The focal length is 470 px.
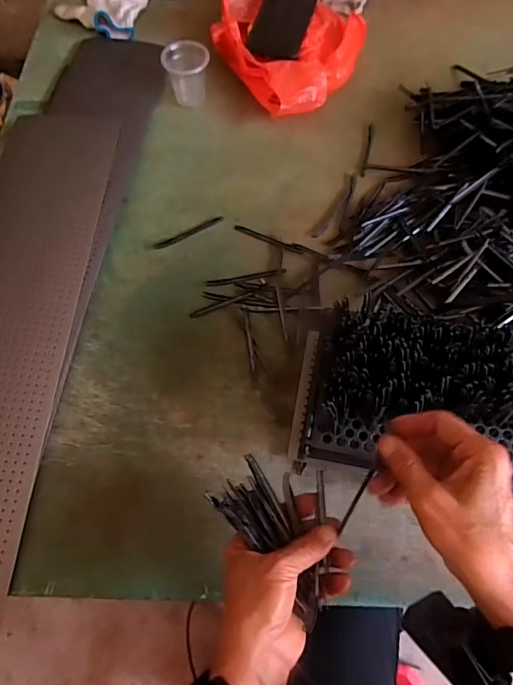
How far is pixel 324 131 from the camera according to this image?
26.20 inches

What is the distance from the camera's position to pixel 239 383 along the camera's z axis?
1.677 feet

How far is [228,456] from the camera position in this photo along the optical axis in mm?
474

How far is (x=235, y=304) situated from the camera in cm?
55.1

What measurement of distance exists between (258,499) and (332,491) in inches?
4.96

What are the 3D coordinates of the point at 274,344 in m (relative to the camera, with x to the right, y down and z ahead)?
(0.020, 0.002, 0.527)

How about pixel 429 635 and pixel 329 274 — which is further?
pixel 329 274

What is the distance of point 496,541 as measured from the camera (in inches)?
10.96

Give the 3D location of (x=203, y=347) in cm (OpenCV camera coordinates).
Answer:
(-5.9, 0.6, 53.2)

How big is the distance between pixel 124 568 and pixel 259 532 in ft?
0.495

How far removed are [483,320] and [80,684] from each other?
0.922 meters

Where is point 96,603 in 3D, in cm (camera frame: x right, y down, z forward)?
(-31.4, 51.1, 92.7)

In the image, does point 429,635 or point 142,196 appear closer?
point 429,635

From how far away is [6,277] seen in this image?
0.555 metres

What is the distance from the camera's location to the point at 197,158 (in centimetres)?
65.4

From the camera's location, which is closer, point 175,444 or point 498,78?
point 175,444

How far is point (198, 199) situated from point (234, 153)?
92mm

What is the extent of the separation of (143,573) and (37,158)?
20.38 inches

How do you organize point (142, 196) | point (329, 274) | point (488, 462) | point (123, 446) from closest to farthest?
point (488, 462)
point (123, 446)
point (329, 274)
point (142, 196)

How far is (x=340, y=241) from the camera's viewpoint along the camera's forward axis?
591 millimetres

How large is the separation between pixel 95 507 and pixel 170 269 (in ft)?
0.917

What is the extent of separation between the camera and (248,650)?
11.53 inches

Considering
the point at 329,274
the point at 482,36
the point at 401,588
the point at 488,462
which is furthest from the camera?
the point at 482,36
